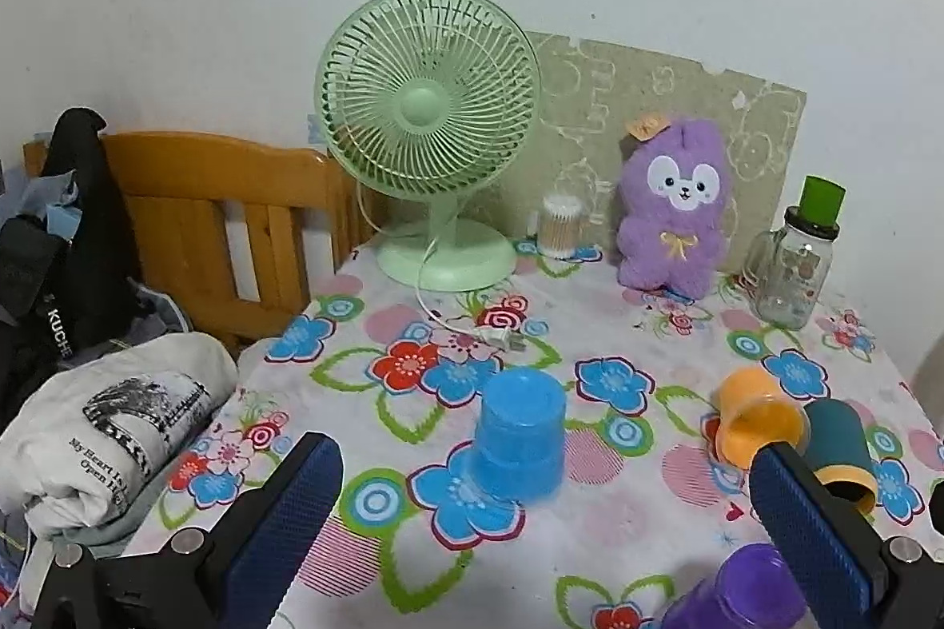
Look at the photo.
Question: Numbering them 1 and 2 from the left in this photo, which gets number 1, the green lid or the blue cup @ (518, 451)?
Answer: The blue cup

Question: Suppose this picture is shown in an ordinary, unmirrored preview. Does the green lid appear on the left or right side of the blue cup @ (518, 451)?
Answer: Right

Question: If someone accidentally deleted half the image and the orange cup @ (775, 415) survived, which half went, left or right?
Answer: Left

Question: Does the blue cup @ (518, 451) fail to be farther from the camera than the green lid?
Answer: Yes

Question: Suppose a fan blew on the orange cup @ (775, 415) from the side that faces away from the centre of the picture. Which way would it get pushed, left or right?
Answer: Left

